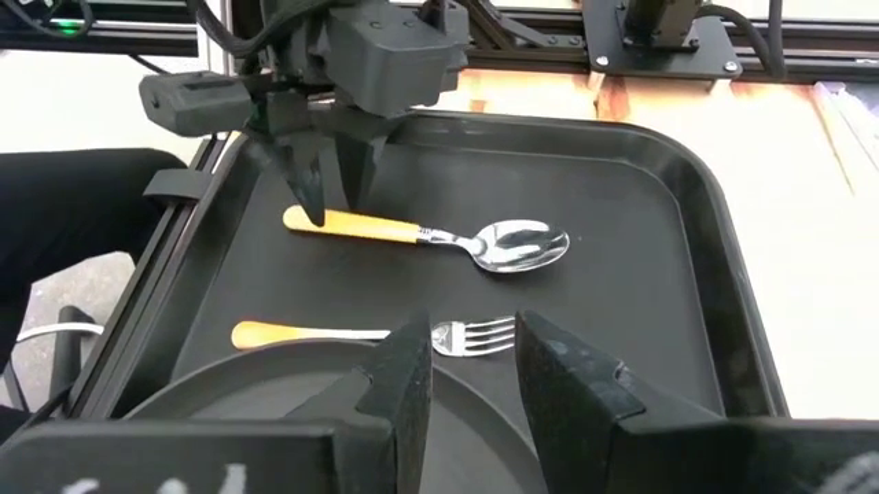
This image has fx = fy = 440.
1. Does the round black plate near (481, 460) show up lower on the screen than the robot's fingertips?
Yes.
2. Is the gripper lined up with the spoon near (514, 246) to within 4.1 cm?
No
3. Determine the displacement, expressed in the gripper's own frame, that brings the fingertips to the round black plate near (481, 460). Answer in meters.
Shift 0.012 m right, 0.125 m down and 0.078 m forward.
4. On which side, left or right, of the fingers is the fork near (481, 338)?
Right, as far as I can tell.
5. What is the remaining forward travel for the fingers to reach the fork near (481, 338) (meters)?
Something like 0.134 m.
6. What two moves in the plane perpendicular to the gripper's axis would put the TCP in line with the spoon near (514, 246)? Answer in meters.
To center the spoon near (514, 246) on the tool axis, the gripper moves 0.040 m right and 0.045 m down.
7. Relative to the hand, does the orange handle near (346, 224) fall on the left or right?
Left, as far as I can tell.
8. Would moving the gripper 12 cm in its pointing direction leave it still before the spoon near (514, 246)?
Yes
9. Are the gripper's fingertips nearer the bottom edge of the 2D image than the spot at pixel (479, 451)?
No.
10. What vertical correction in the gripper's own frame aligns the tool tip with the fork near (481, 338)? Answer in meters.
The up/down offset of the fork near (481, 338) from the tool axis, in the tool frame, is 0.087 m down.
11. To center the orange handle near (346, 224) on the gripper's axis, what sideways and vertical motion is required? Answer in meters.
Aligning the claw with the orange handle near (346, 224) in the gripper frame takes 0.073 m left and 0.035 m down.
